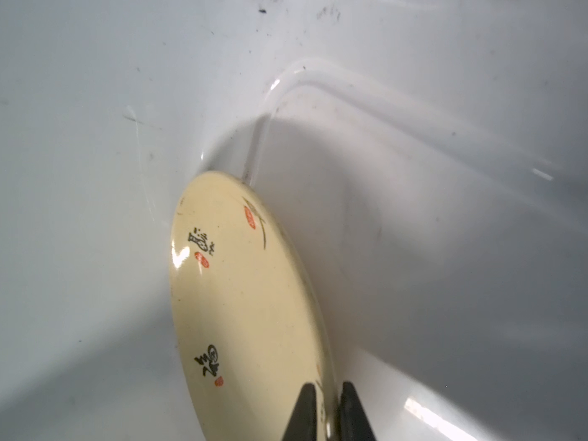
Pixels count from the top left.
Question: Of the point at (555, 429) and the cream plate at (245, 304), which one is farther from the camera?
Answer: the cream plate at (245, 304)

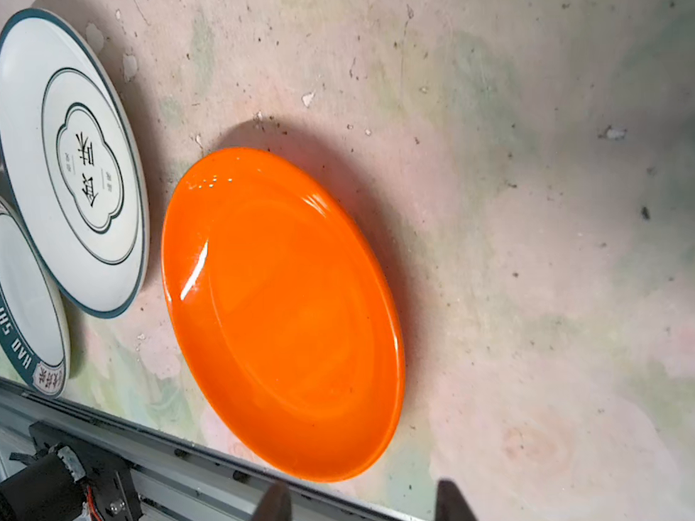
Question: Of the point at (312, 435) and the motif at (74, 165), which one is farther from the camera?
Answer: the motif at (74, 165)

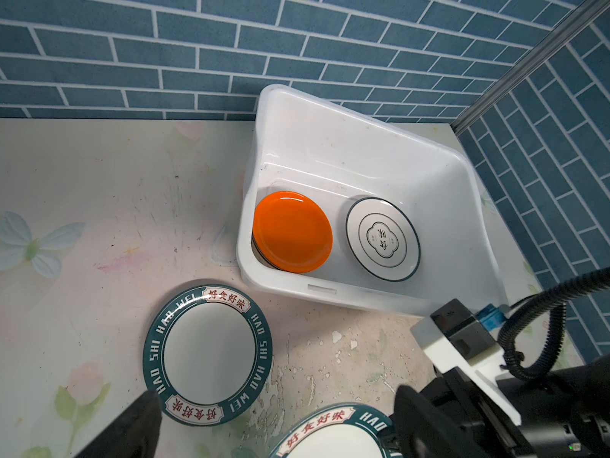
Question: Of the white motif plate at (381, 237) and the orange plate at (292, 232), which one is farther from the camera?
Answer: the white motif plate

